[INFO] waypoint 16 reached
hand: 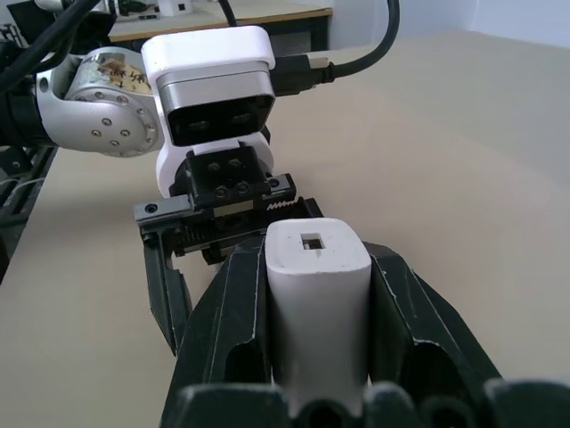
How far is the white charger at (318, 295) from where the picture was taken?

Its depth is about 7.0 cm.

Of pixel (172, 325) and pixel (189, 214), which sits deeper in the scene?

Pixel (189, 214) is further away.

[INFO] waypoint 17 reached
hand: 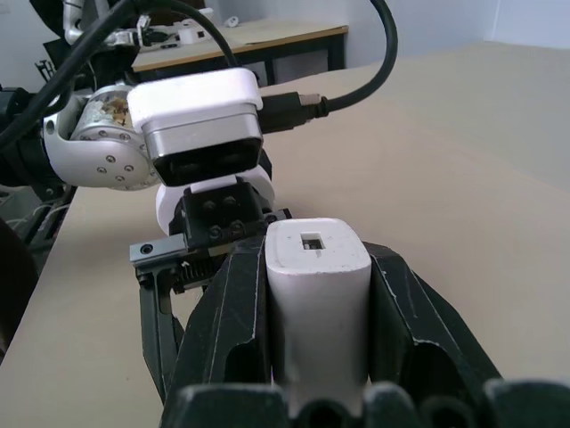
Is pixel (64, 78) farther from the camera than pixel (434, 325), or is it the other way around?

Looks like pixel (64, 78).

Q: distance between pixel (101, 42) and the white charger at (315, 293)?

Just about 11.9 cm.

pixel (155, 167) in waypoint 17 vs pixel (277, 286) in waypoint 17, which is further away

Pixel (155, 167) in waypoint 17 is the more distant one.

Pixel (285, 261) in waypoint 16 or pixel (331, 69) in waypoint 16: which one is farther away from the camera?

Pixel (331, 69) in waypoint 16 lies farther out.

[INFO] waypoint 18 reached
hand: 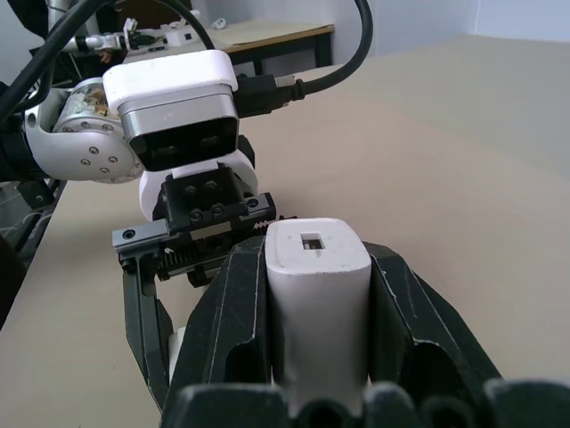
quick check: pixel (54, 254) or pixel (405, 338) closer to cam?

That's pixel (405, 338).

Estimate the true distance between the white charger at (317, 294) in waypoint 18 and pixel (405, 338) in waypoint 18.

I'd say 1.8 cm.

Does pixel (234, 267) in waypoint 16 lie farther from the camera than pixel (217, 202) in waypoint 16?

No

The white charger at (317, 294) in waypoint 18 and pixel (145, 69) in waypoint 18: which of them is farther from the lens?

Pixel (145, 69) in waypoint 18 is more distant.

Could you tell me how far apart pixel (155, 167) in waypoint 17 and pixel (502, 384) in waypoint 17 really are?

Best guess: 12.7 cm.

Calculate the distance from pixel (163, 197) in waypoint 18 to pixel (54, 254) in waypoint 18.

About 19.8 cm, straight-line.

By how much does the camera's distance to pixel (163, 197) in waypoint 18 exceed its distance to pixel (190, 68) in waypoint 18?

Around 4.6 cm, I think.

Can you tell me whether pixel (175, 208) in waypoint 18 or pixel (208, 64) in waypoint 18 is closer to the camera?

Pixel (208, 64) in waypoint 18, by the look of it.

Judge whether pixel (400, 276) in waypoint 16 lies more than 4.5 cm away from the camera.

Yes

